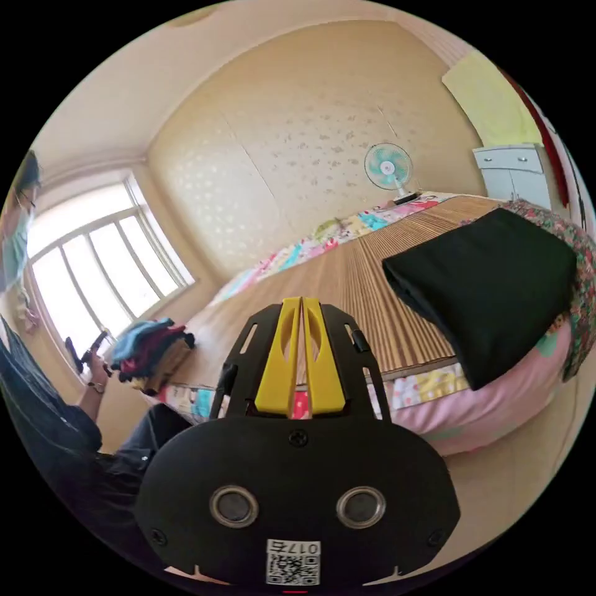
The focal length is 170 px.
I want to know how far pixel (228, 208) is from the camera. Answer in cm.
169.7 centimetres
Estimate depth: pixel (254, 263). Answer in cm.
200.0 centimetres
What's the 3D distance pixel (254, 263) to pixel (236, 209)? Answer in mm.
661 millimetres
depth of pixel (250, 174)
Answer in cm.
144.1 centimetres
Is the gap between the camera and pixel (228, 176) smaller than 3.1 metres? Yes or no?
Yes
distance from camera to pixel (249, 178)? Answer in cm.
147.0 centimetres
